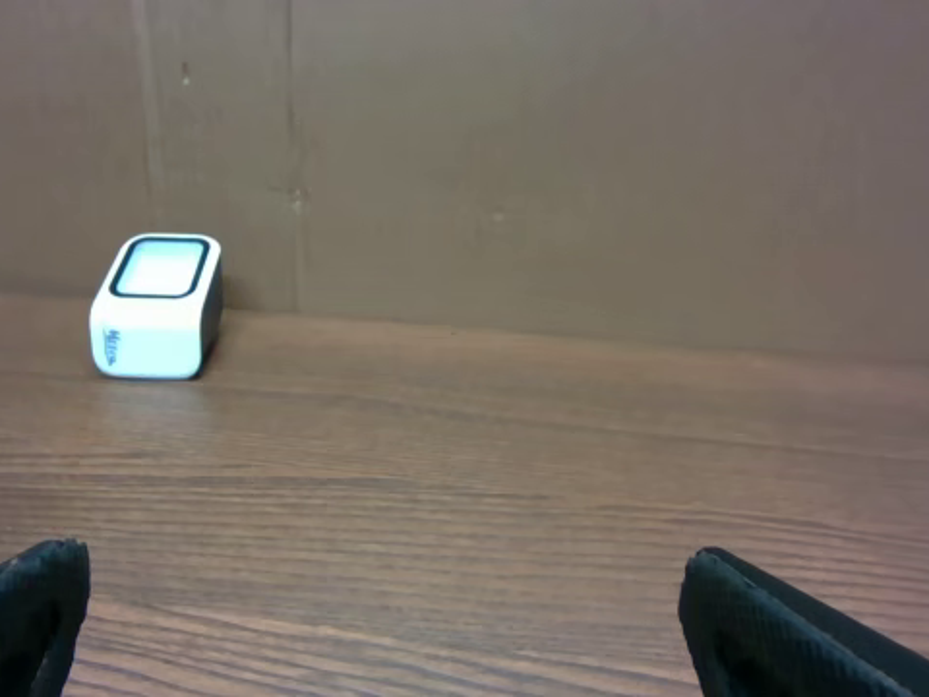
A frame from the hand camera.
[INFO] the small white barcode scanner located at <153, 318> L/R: left
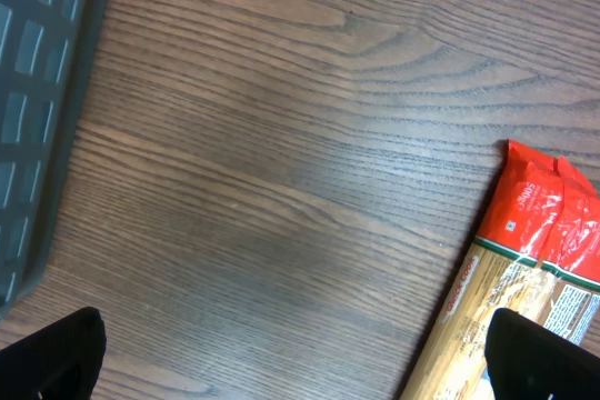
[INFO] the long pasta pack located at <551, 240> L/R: right
